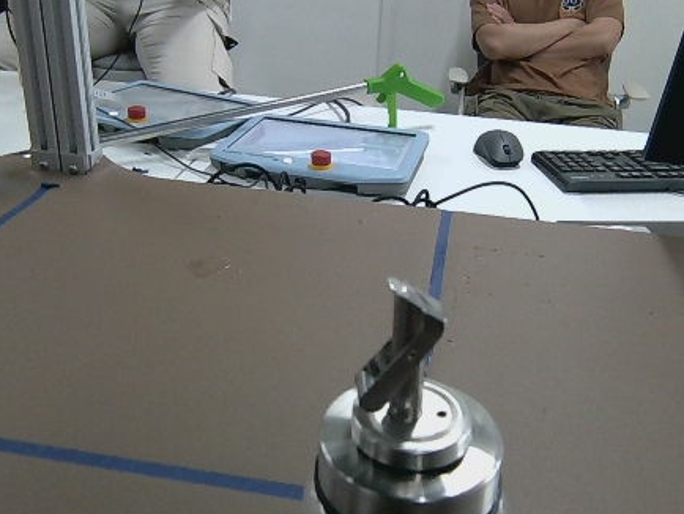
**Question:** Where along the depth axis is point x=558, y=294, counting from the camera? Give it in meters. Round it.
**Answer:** 0.60

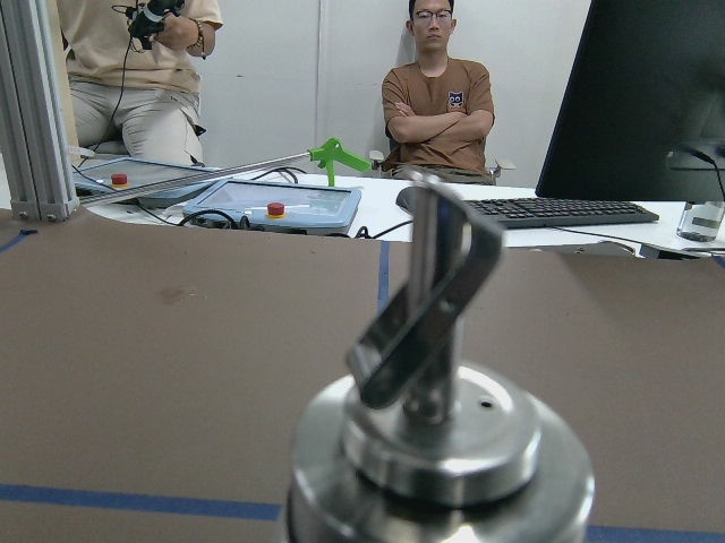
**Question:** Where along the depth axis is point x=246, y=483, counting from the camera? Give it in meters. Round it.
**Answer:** 0.29

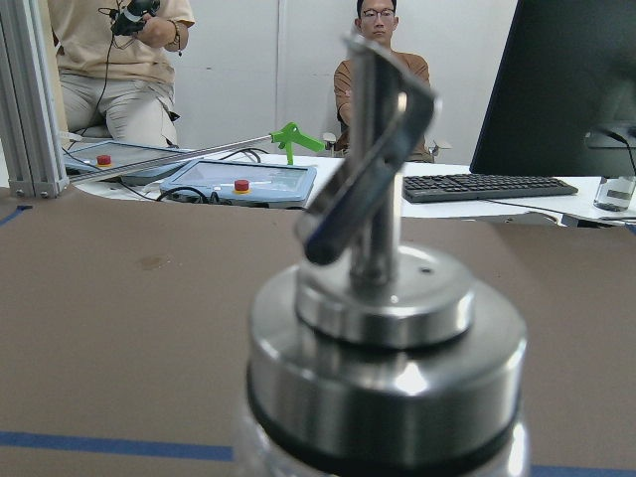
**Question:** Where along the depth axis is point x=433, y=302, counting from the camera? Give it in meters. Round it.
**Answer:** 0.15

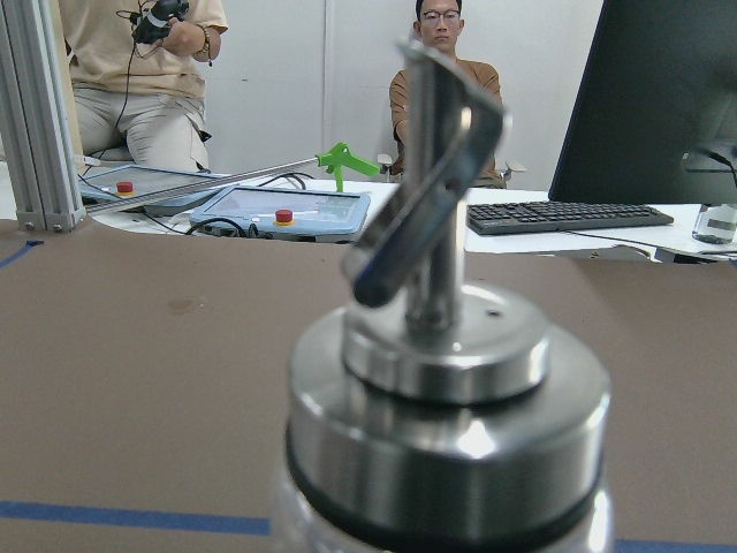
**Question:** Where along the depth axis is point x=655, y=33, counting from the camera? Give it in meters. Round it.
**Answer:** 0.64

